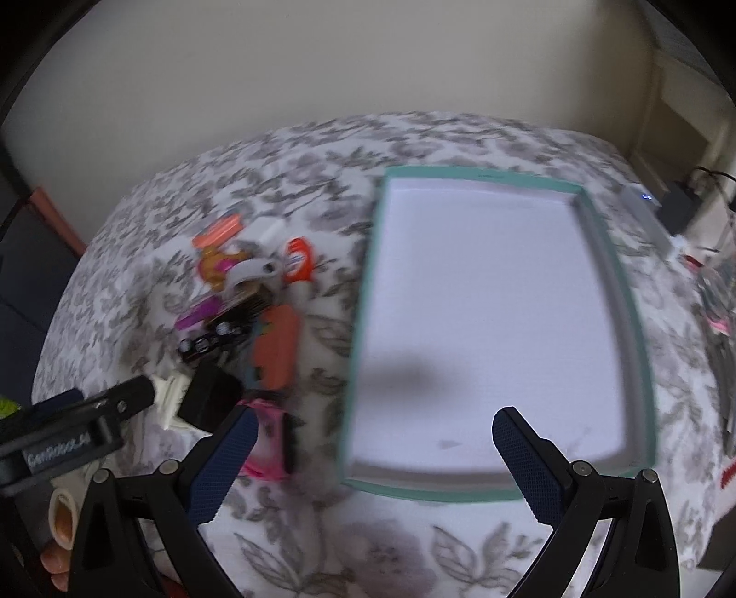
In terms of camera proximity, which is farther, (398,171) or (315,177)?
(315,177)

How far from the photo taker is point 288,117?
1.419 ft

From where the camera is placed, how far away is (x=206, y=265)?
0.800ft

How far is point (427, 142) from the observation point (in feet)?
1.10

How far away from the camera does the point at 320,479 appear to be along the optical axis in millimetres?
174

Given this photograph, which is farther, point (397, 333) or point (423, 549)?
point (397, 333)

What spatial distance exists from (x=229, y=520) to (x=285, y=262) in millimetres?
243

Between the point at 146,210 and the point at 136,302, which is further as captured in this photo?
the point at 146,210

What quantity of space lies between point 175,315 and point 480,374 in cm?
31.3

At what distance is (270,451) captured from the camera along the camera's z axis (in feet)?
0.56

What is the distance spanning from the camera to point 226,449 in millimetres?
79

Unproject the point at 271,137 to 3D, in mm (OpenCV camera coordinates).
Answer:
(-196, -361, 434)

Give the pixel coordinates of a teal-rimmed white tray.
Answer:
[634,323]

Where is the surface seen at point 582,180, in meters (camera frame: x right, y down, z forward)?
(0.288, -0.198, 0.272)

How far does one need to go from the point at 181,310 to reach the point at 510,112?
0.60 metres

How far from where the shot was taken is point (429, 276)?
9.12 inches

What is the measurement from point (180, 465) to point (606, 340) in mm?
283

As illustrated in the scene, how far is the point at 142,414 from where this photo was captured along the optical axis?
0.701ft
